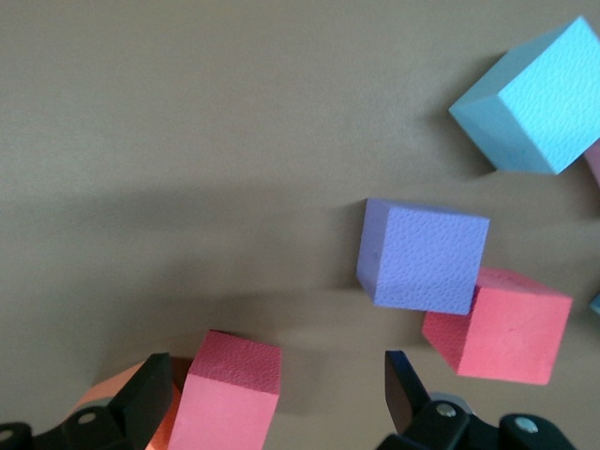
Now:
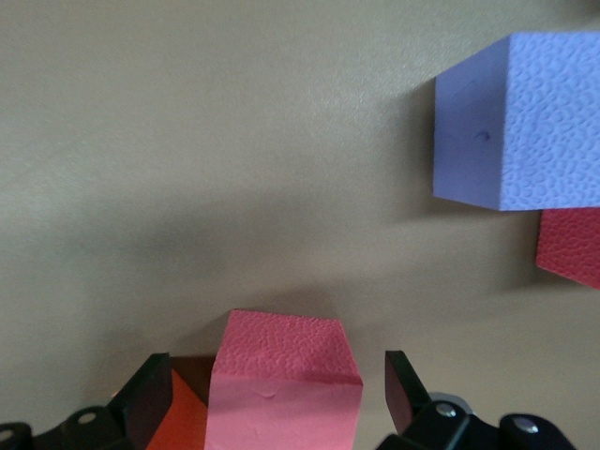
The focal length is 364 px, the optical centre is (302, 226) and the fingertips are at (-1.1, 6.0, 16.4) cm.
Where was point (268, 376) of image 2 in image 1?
[221, 380]
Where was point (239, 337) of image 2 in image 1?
[209, 352]
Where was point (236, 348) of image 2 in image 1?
[206, 359]
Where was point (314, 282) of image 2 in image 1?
[267, 319]
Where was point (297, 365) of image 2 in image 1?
[241, 376]
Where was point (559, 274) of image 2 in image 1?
[433, 344]
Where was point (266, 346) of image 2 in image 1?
[225, 360]
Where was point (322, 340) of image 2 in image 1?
[263, 361]
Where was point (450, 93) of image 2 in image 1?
[370, 215]
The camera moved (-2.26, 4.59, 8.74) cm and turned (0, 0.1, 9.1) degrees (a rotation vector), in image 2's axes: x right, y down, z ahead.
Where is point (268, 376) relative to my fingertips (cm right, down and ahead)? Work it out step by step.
Match in image 1: (221, 380)
Lens distortion: small, but the parallax is too slight for a reliable depth
Depth ≈ 13.8 cm
Right of the camera = (x − centre x) × depth ÷ focal length = (268 − 302) × 13.8 ÷ 364 = -1.3 cm
Down from the camera = (y − centre y) × depth ÷ focal length = (376 − 226) × 13.8 ÷ 364 = 5.7 cm
From the fingertips = (right, down, depth) − fingertips = (-1.3, 5.7, 13.8) − (-1.1, 6.0, 16.4) = (-0.2, -0.3, -2.6) cm
Between the fingers? maybe
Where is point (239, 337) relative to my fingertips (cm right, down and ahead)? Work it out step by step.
Match in image 1: (209, 352)
Lens distortion: small
Corrected for the turn = (209, 352) rotated by (0, -0.1, -9.1) degrees = (229, 365)
Disparity in y = 365 − 337 = 28 px
Pixels from centre = 365 − 226 = 139 px
Depth = (focal length × move down − pixels from centre × move ahead) ÷ disparity = (364 × 4.59 − 139 × 8.74) ÷ 28 = (1670.76 − 1214.86) ÷ 28 = 455.9 ÷ 28 = 16.3 cm
Right of the camera = (x − centre x) × depth ÷ focal length = (239 − 302) × 16.3 ÷ 364 = -2.8 cm
Down from the camera = (y − centre y) × depth ÷ focal length = (337 − 226) × 16.3 ÷ 364 = 5.0 cm
From the fingertips = (right, down, depth) − fingertips = (-2.8, 5.0, 16.3) − (-1.1, 6.0, 16.4) = (-1.7, -1.0, -0.1) cm
Between the fingers? yes
